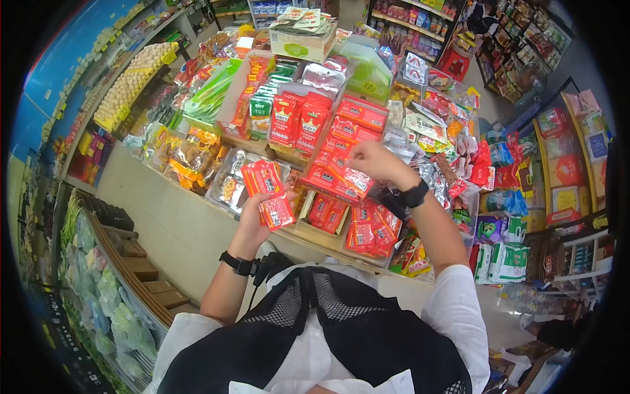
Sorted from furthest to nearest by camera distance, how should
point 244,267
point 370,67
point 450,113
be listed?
point 450,113 > point 370,67 > point 244,267

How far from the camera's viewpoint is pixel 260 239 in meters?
0.400

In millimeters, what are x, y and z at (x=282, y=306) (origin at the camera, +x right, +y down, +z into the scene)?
(-53, 196, 294)

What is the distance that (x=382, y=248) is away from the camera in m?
0.558

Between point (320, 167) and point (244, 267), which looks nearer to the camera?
point (244, 267)

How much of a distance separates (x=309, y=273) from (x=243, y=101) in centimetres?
54.5

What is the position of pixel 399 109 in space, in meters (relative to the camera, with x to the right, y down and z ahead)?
(0.330, -0.308, 0.682)

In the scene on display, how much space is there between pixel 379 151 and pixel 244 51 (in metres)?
0.611

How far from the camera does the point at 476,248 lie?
1.164 meters

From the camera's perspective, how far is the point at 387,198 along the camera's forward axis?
369 mm

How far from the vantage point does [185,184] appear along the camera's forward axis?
0.584 metres

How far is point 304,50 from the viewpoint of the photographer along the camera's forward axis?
1.496 feet

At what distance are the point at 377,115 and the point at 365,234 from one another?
351 millimetres

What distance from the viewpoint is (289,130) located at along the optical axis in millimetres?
497

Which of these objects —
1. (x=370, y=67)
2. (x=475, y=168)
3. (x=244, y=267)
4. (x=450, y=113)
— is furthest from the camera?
(x=450, y=113)

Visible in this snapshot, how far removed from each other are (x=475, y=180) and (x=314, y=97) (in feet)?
2.112

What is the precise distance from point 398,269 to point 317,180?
1.210ft

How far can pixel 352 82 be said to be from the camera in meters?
0.604

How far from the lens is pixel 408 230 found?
0.557m

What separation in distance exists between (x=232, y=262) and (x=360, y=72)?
2.059 feet

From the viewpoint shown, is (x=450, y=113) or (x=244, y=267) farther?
(x=450, y=113)

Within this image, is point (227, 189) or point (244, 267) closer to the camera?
point (244, 267)

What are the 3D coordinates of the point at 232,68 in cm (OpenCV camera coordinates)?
(-31.8, -46.8, 63.7)
